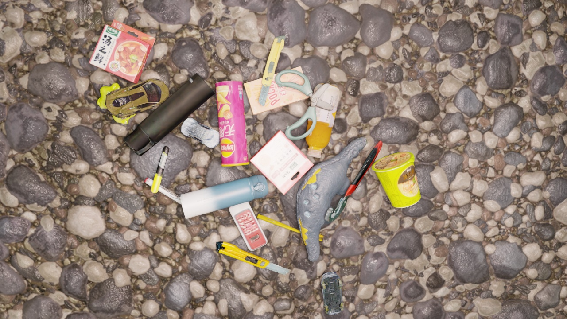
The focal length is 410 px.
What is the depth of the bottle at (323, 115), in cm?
105.7
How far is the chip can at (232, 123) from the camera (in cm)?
102.8
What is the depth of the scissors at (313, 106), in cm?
102.7
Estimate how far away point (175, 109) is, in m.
0.969
